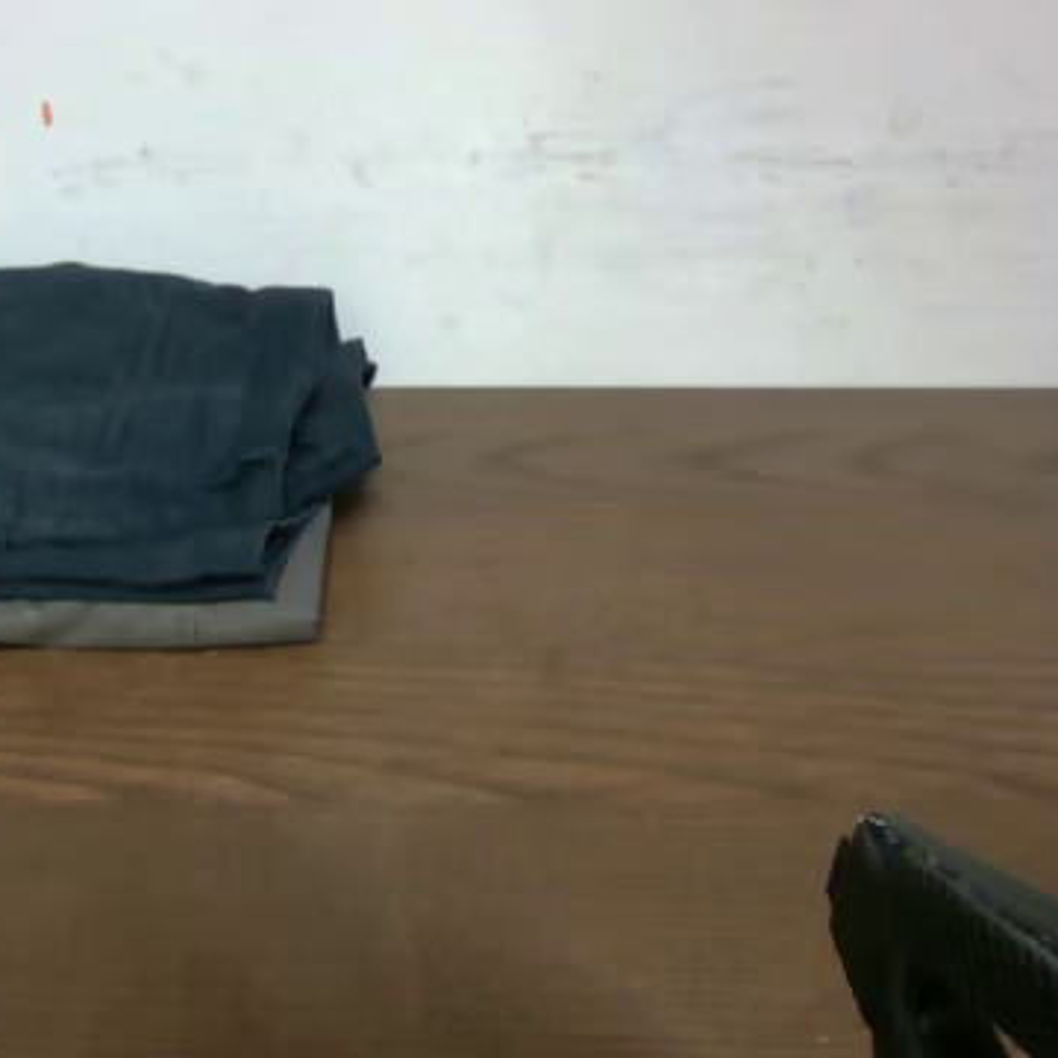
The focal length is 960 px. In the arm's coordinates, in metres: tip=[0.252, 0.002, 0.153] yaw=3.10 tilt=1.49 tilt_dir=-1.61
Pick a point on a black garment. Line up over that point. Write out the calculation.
Black garment: at (92, 436)
Where the gripper would land: below the picture
Gap right in the picture ~ -0.139 m
Gap up in the picture ~ 0.344 m
Picture right, in the arm's axes = (cos(yaw), sin(yaw)) = (cos(3.10), sin(3.10)) = (-0.999, 0.042)
Picture up, in the arm's axes = (-sin(yaw), cos(yaw)) = (-0.042, -0.999)
Move = gap right * picture right + gap up * picture up = -0.139 * (-0.999, 0.042) + 0.344 * (-0.042, -0.999) = (0.124, -0.349) m
Target = tip + move = (0.252, 0.002) + (0.124, -0.349) = (0.376, -0.347) m
Distance to move = sqrt(0.124**2 + (-0.349)**2) = 0.370 m
Lined up before the move (within 0.02 m)? 0.370 >= 0.02, so no
